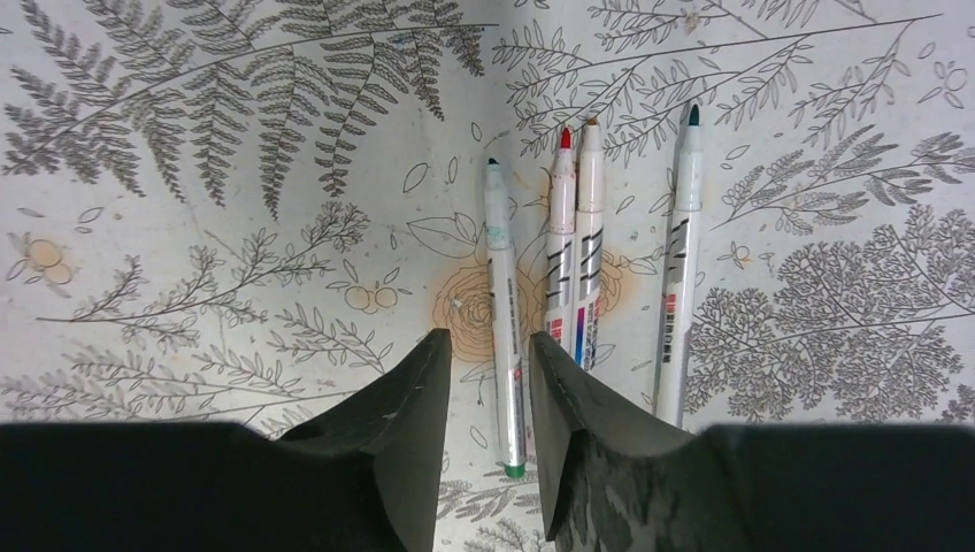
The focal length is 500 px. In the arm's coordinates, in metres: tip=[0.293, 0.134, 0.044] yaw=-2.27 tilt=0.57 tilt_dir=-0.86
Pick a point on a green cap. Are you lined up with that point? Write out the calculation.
Green cap: pixel (513, 470)
Going straight down, the gripper lands at: (479, 295)
Offset right in the image ≈ 0.012 m
Offset up in the image ≈ -0.075 m
Image right, in the arm's axes = (cos(yaw), sin(yaw)) = (cos(-2.27), sin(-2.27)) = (-0.644, -0.765)
Image up, in the arm's axes = (-sin(yaw), cos(yaw)) = (0.765, -0.644)
Move = offset right × image right + offset up × image up = 0.012 × (-0.644, -0.765) + (-0.075) × (0.765, -0.644) = (-0.065, 0.039) m
Target = tip + move = (0.293, 0.134) + (-0.065, 0.039) = (0.228, 0.173) m
Length of the move = √((-0.065)² + 0.039²) = 0.076 m
Lined up (within 0.02 m)? 0.076 ≥ 0.02, so no
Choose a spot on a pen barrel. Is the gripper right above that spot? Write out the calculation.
Pen barrel: pixel (503, 269)
Going straight down, the gripper lands at: (479, 295)
Offset right in the image ≈ 0.009 m
Offset up in the image ≈ 0.011 m
Image right, in the arm's axes = (cos(yaw), sin(yaw)) = (cos(-2.27), sin(-2.27)) = (-0.644, -0.765)
Image up, in the arm's axes = (-sin(yaw), cos(yaw)) = (0.765, -0.644)
Move = offset right × image right + offset up × image up = 0.009 × (-0.644, -0.765) + 0.011 × (0.765, -0.644) = (0.003, -0.014) m
Target = tip + move = (0.293, 0.134) + (0.003, -0.014) = (0.296, 0.120) m
Length of the move = √(0.003² + (-0.014)²) = 0.014 m
Lined up (within 0.02 m)? 0.014 < 0.02, so yes
